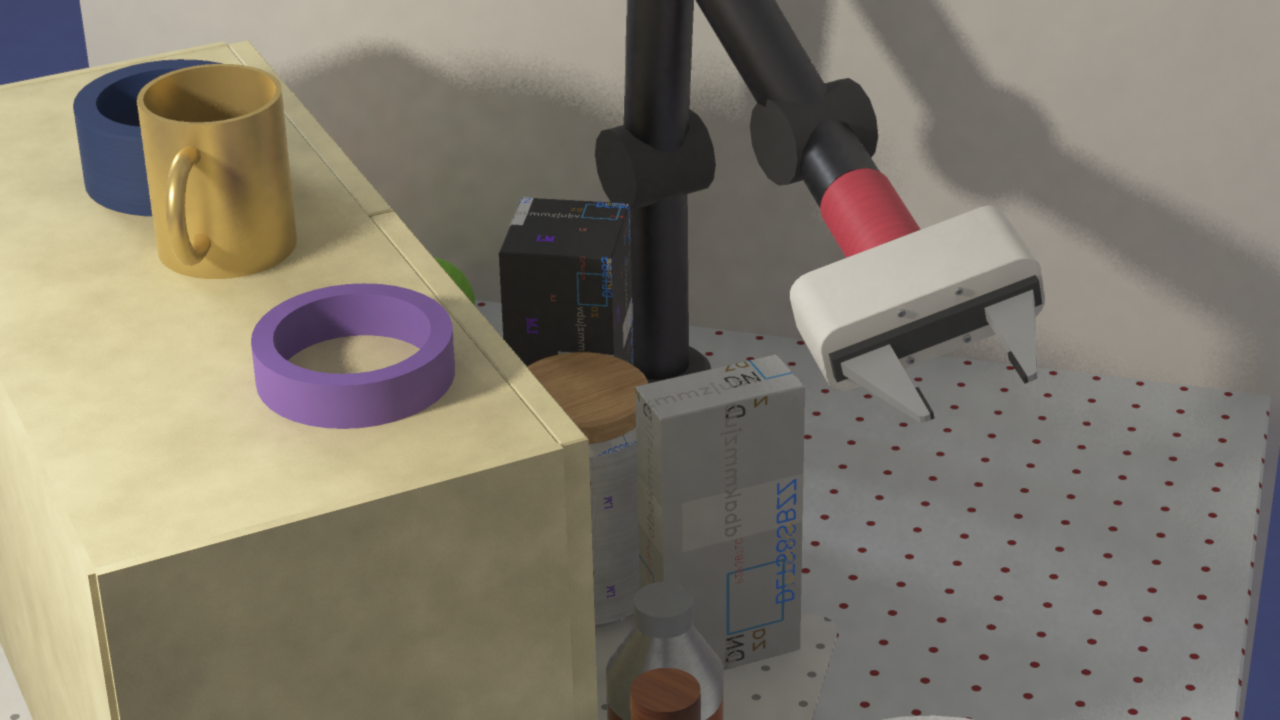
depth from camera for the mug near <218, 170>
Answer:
Close to 1.28 meters.
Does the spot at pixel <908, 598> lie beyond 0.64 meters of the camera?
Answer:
yep
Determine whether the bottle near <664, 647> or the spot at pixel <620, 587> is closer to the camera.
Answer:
It's the bottle near <664, 647>.
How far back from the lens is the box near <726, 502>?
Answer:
It's about 1.39 meters away.
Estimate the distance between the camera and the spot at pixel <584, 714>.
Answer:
About 1.26 meters from the camera.
